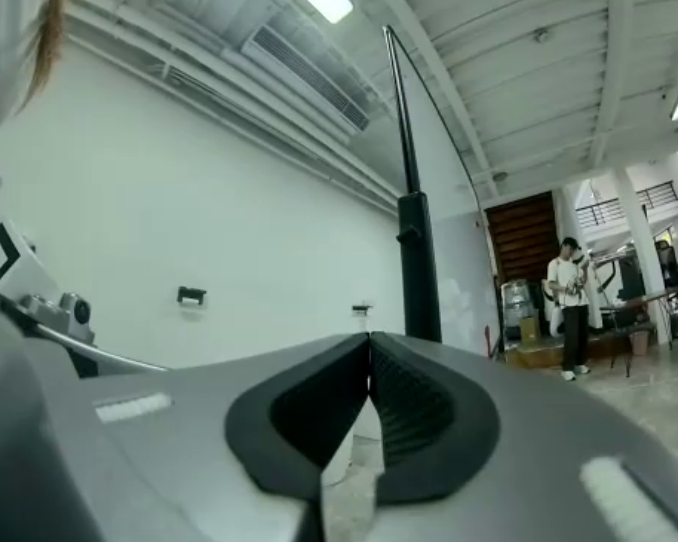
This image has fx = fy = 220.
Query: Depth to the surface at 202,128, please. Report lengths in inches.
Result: 58.7
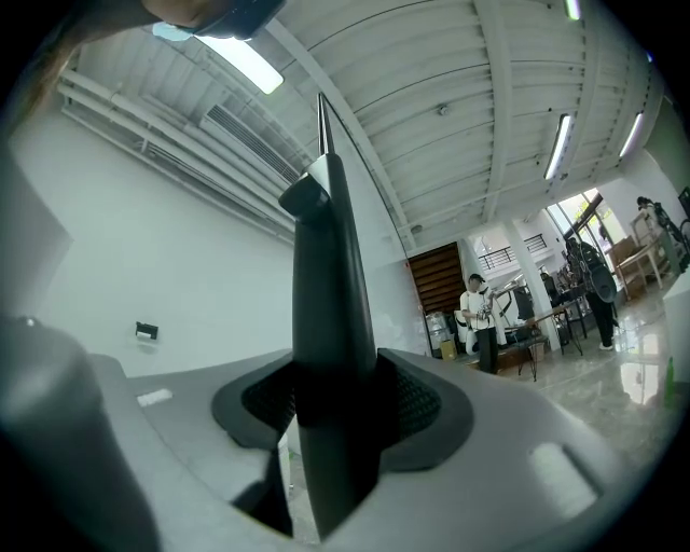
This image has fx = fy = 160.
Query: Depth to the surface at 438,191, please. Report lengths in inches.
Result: 80.9
